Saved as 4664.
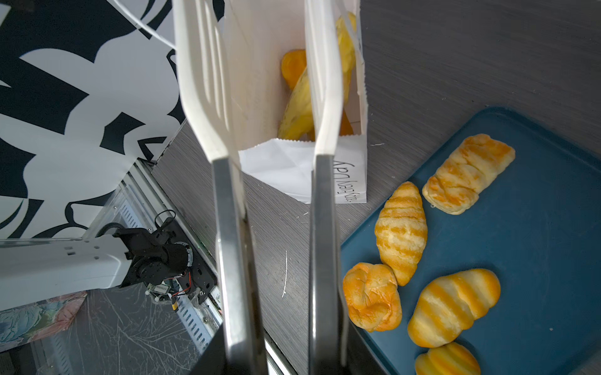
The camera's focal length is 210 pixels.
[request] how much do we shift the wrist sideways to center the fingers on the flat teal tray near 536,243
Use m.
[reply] right 0.33 m
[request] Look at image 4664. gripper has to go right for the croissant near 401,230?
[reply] yes
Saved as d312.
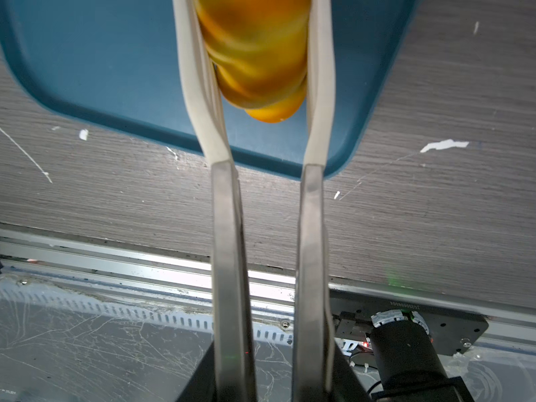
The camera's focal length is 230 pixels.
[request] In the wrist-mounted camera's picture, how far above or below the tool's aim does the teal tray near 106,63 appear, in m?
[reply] up 0.10 m
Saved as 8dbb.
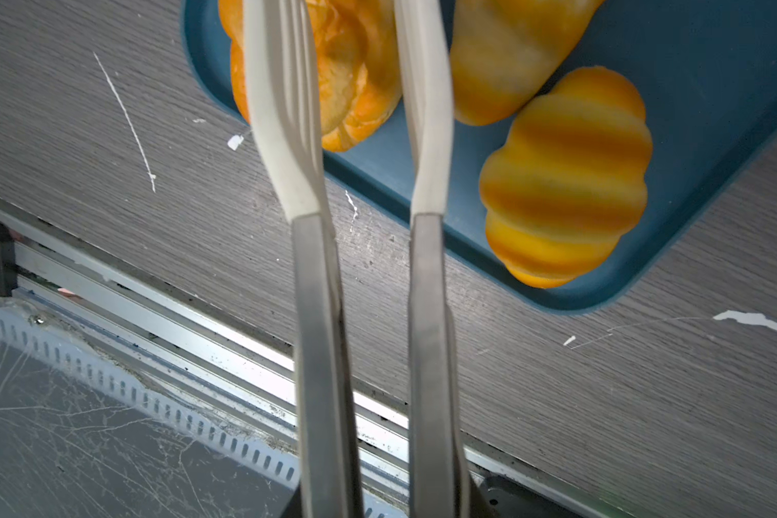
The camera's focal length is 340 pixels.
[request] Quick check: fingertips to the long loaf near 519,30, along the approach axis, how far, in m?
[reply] 0.09 m
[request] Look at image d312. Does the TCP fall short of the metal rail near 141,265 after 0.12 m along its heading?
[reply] yes
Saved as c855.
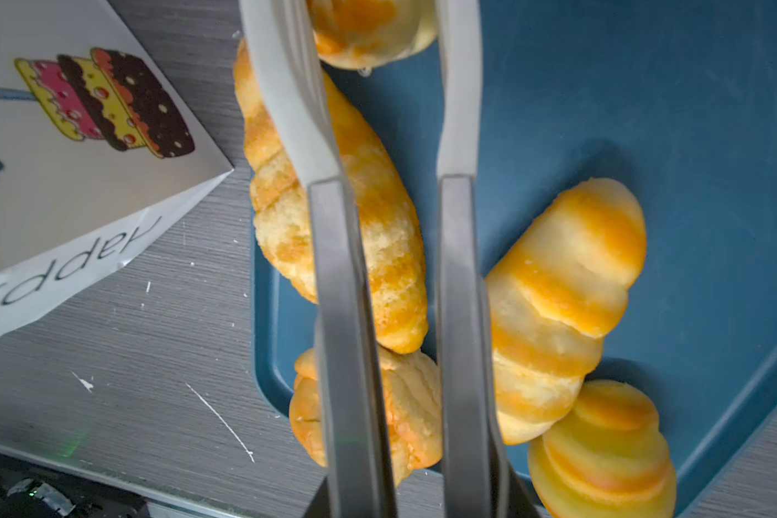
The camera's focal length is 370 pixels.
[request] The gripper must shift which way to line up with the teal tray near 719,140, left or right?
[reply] right
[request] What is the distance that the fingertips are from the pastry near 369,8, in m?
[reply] 0.11 m
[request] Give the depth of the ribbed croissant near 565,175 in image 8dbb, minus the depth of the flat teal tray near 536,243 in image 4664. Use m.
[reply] -0.14 m
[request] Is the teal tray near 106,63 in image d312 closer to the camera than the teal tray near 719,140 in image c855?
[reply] no
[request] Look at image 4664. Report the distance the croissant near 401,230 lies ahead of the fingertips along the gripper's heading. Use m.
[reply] 0.17 m
